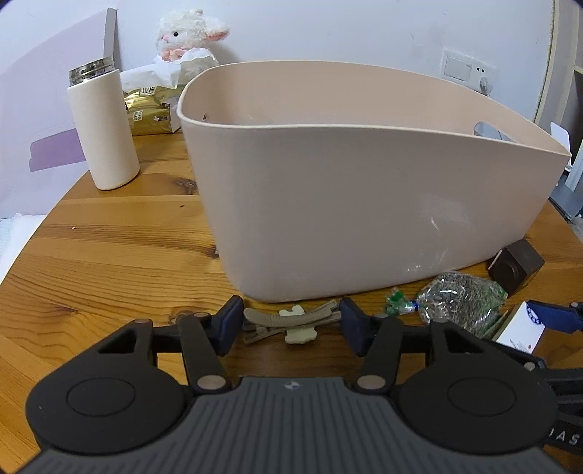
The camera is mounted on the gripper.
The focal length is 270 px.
<question>Okay, how far behind the point at column 479, row 146 does the point at column 112, row 243 sit in centimeters?</question>
<answer>11.4 centimetres</answer>
<question>Who's closer to the camera, the point at column 148, row 104 or the point at column 439, row 93?</question>
<answer>the point at column 439, row 93</answer>
<question>Determine the distance from the point at column 479, row 146 to the point at column 439, row 93. Give it in centimeters.</question>
<answer>24.1 centimetres</answer>
<question>Range to the point at column 120, row 252 in centimeters?</question>
<answer>19.8 centimetres</answer>
<question>How far away does the point at column 229, row 292 sit from the point where this was shot in centimeters?</question>
<answer>17.7 centimetres</answer>
<question>How far back from the lens is the point at column 419, row 306 in centimeters?</question>
<answer>15.6 centimetres</answer>
